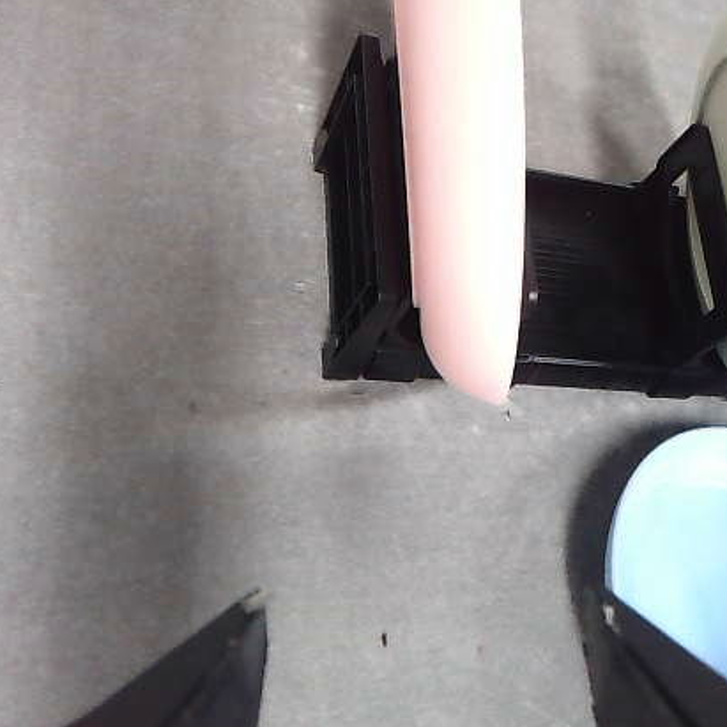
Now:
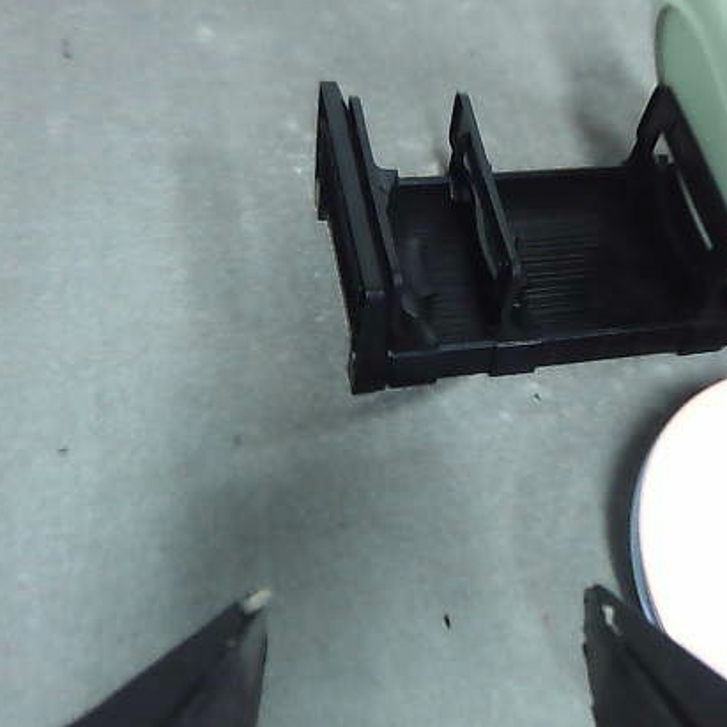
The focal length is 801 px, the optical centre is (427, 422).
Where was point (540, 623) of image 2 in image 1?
[475, 653]
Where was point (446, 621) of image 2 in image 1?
[383, 640]
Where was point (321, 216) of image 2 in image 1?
[318, 168]
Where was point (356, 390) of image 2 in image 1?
[329, 374]
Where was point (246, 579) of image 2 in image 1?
[182, 566]
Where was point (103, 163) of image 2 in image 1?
[80, 47]
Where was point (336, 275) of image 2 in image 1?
[325, 239]
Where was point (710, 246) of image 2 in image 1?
[710, 301]
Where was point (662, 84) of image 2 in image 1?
[701, 121]
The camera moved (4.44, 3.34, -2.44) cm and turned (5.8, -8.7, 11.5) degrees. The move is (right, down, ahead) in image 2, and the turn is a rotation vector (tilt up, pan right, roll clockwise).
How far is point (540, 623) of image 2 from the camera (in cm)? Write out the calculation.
Match in image 1: (475, 653)
Lens distortion: small
With the camera's turn undone = (475, 653) rotated by (-5.8, 8.7, -11.5) degrees = (659, 723)
Parallax in x = 659 − 540 = 119 px
Pixels from centre = 659 − 427 = 232 px
Depth = (focal length × move right − pixels from centre × move ahead) ÷ parallax = (801 × 4.44 − 232 × (-2.44)) ÷ 119 = (3556.44 − (-566.08)) ÷ 119 = 4122.52 ÷ 119 = 34.6 cm
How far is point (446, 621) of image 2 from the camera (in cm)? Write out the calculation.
Match in image 1: (383, 640)
Lens distortion: small
With the camera's turn undone = (383, 640) rotated by (-5.8, 8.7, -11.5) degrees = (559, 724)
Parallax in x = 559 − 446 = 113 px
Pixels from centre = 559 − 427 = 132 px
Depth = (focal length × move right − pixels from centre × move ahead) ÷ parallax = (801 × 4.44 − 132 × (-2.44)) ÷ 113 = (3556.44 − (-322.08)) ÷ 113 = 3878.52 ÷ 113 = 34.3 cm
